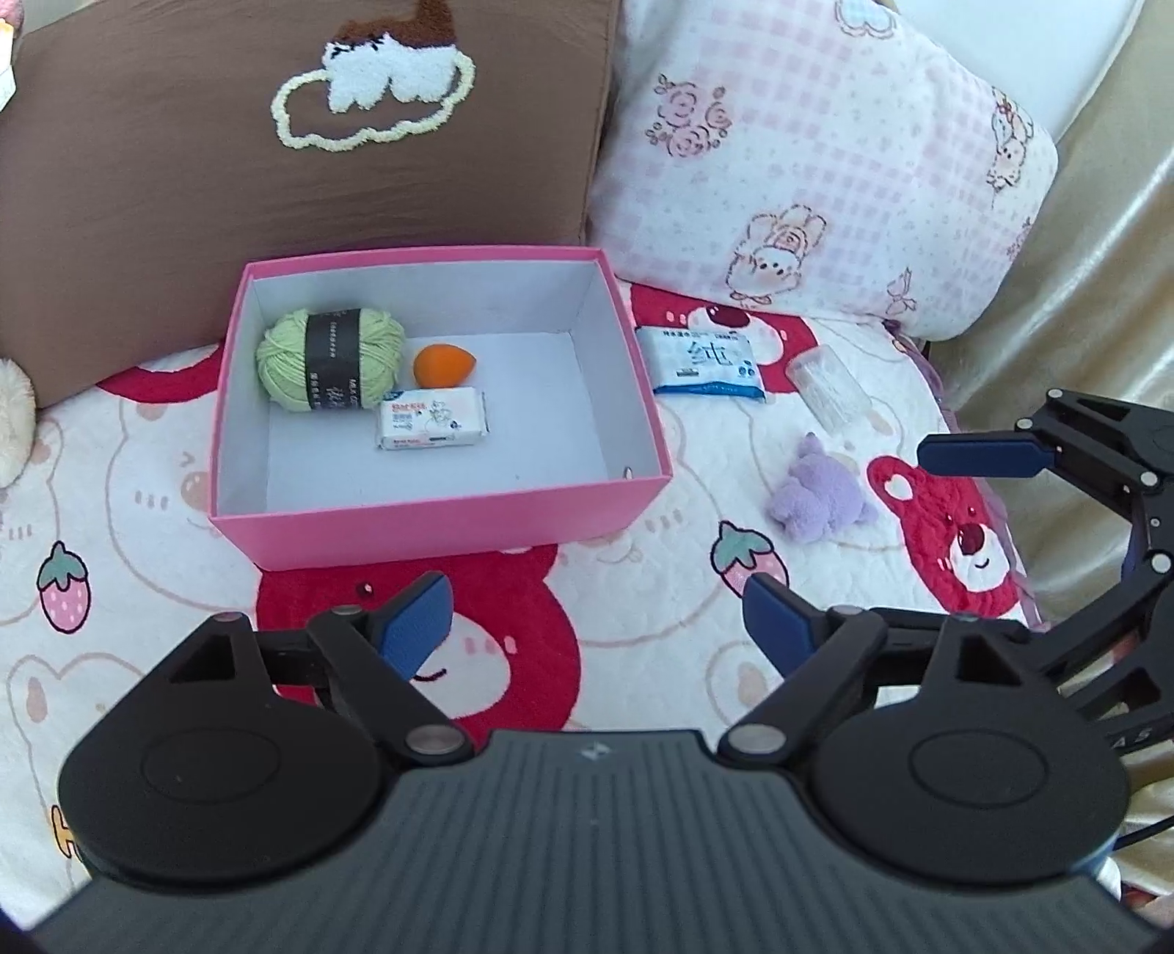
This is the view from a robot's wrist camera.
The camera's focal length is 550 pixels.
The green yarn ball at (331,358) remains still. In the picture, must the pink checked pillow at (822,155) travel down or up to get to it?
down
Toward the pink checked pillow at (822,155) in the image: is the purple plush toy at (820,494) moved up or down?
up
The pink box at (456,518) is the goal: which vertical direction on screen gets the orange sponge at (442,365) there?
down
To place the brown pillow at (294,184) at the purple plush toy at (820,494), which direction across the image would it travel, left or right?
right
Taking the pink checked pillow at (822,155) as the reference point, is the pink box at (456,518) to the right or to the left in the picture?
left
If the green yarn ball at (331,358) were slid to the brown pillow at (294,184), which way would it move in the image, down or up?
up
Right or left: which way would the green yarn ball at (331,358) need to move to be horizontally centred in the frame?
right
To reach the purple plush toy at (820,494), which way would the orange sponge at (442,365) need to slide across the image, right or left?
right
